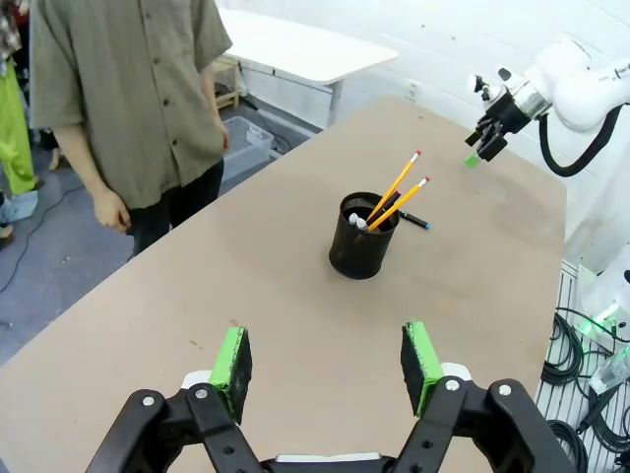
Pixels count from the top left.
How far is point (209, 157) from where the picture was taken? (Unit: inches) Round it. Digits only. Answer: 35
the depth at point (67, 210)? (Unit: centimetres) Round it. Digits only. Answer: 174
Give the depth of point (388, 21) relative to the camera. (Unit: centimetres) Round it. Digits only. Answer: 169
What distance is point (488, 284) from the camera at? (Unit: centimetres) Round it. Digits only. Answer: 53
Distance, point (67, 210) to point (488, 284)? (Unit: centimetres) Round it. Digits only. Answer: 212
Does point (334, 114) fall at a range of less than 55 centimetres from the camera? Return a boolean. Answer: False
